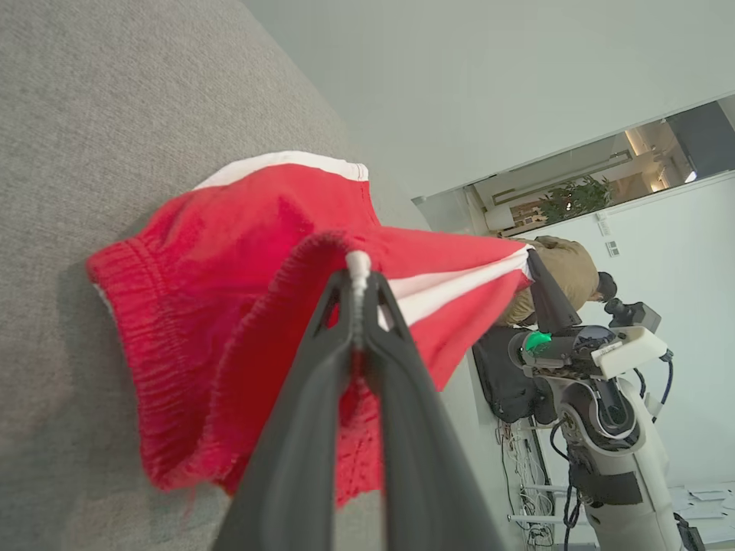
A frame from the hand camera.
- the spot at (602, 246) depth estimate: 297 centimeters.
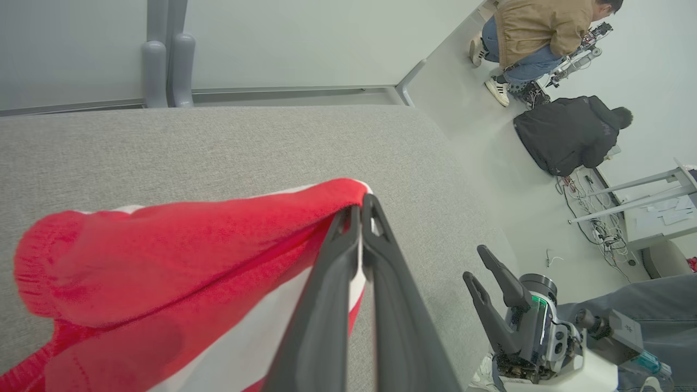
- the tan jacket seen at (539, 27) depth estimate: 149 centimeters.
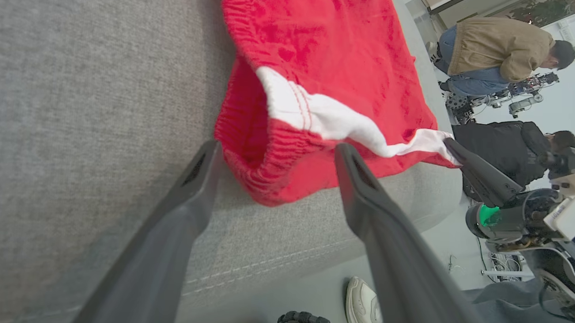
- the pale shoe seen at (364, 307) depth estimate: 67 centimeters.
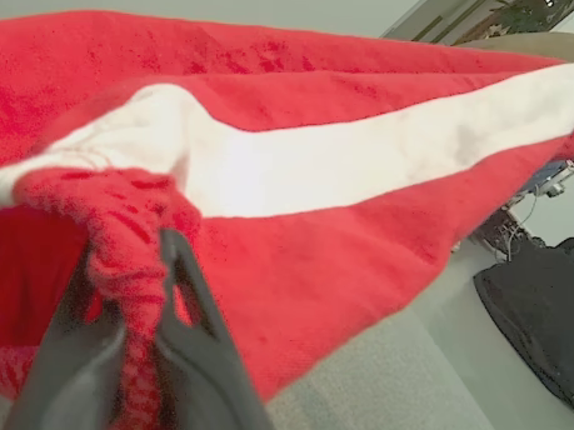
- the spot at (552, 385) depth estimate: 208 centimeters.
